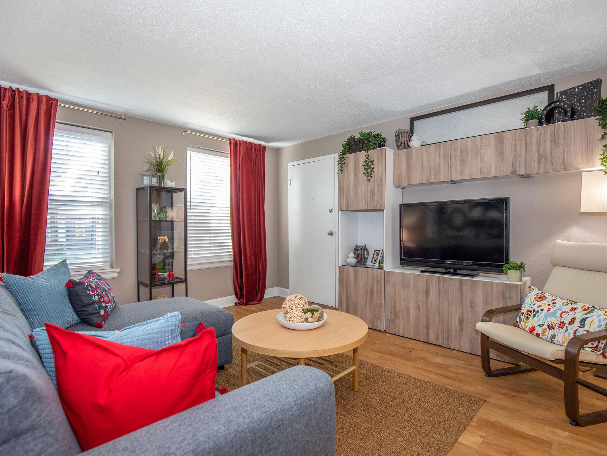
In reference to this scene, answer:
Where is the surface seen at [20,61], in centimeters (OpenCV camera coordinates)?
(-224, -131, 253)

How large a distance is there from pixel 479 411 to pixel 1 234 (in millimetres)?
3993

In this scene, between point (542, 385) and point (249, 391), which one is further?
point (542, 385)

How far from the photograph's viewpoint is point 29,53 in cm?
241

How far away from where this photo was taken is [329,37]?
233 cm

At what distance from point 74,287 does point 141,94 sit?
2.00 meters

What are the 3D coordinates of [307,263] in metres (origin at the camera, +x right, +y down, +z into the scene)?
(0.05, 0.52, 4.88)

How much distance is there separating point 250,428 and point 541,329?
2423 millimetres

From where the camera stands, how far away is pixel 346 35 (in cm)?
231

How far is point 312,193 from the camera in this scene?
4801mm

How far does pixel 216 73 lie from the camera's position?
110 inches

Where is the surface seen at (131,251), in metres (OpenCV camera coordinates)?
(-2.01, 0.27, 3.77)

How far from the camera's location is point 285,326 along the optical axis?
229 centimetres

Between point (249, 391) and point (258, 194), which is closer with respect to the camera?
point (249, 391)

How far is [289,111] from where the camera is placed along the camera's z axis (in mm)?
3750

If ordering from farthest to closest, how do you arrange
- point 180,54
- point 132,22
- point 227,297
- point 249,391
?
point 227,297, point 180,54, point 132,22, point 249,391

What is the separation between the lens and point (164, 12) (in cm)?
199

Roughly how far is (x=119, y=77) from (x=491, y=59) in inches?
121

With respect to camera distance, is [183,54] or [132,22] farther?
[183,54]

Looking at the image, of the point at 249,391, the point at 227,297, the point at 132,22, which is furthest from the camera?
the point at 227,297

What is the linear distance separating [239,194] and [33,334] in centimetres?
393

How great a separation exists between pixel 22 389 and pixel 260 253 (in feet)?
14.7

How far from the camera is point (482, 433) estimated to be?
191 centimetres
